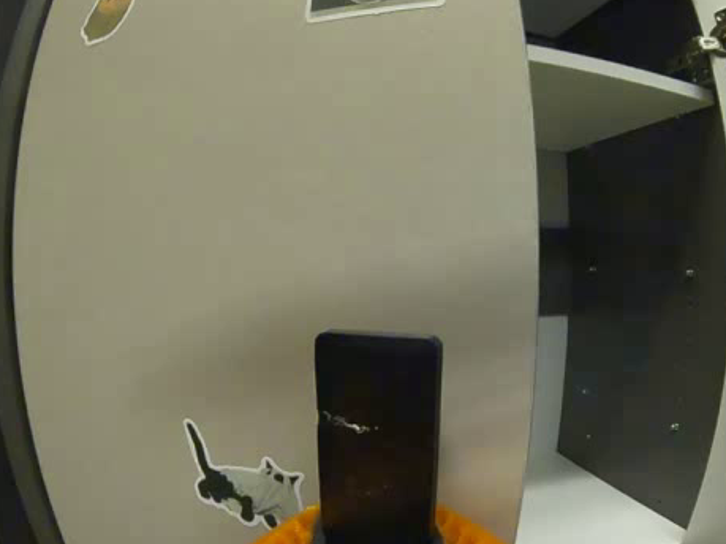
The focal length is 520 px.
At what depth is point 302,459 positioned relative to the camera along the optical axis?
162 mm

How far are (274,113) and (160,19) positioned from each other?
0.271 ft

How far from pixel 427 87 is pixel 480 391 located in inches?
4.36

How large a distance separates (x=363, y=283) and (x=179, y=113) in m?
0.10

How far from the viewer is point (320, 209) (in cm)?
16.2

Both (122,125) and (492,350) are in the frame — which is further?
(122,125)

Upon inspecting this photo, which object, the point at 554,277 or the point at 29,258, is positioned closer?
the point at 29,258

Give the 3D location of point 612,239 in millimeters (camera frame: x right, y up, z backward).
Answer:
(271, 42, -502)

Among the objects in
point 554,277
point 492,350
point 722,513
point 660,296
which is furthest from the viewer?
point 554,277

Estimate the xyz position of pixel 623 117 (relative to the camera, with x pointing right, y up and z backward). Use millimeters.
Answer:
(244, 167, -411)

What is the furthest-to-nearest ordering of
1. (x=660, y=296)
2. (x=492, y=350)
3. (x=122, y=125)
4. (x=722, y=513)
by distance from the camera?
1. (x=660, y=296)
2. (x=722, y=513)
3. (x=122, y=125)
4. (x=492, y=350)

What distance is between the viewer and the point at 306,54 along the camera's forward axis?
16.3 centimetres

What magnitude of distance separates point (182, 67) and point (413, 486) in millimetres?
183

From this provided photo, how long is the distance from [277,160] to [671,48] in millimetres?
405

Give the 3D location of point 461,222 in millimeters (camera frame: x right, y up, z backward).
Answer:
(30, 17, -152)

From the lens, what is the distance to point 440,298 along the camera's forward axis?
15.1 centimetres

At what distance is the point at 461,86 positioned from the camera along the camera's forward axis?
15.1cm

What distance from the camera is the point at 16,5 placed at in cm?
55.5

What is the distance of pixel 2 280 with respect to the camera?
0.690 feet

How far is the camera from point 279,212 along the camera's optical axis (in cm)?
16.5

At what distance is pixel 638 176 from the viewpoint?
0.45m

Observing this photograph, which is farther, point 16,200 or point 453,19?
point 16,200

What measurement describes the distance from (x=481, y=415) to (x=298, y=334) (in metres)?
0.07
